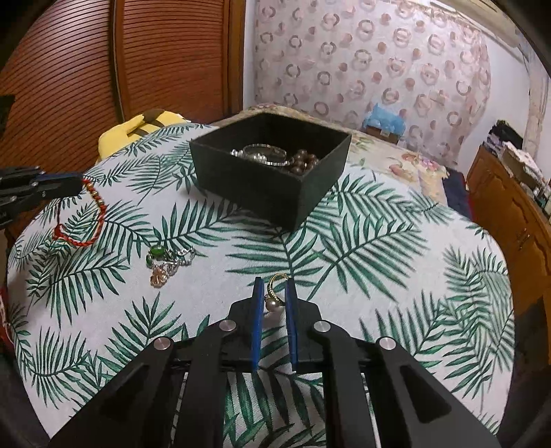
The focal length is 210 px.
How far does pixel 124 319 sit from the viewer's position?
12.1 centimetres

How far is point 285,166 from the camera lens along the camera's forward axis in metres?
0.230

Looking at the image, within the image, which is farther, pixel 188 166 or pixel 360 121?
pixel 360 121

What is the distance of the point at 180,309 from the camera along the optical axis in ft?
0.438

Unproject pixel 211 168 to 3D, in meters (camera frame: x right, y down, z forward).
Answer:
(-0.061, -0.062, 0.193)

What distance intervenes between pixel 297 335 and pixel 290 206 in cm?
10.8

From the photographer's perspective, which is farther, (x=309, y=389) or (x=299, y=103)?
(x=299, y=103)

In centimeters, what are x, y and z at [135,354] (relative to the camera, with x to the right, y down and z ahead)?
(-9.6, 8.4, 10.5)

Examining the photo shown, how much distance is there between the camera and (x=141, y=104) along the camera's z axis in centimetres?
68.0

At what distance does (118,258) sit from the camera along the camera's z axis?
15.7 centimetres

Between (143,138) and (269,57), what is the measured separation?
2.017 metres

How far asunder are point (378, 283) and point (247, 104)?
7.972 feet

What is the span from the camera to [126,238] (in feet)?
0.569

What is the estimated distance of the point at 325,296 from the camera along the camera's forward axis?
0.476ft

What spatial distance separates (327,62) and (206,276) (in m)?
2.107

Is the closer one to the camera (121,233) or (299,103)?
(121,233)

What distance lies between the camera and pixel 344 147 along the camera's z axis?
20.5 cm

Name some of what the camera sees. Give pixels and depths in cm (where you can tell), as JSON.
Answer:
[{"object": "wooden slatted door", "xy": [121, 69]}, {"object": "black open box", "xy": [269, 176], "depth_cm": 15.7}, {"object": "pearl", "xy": [274, 296]}]
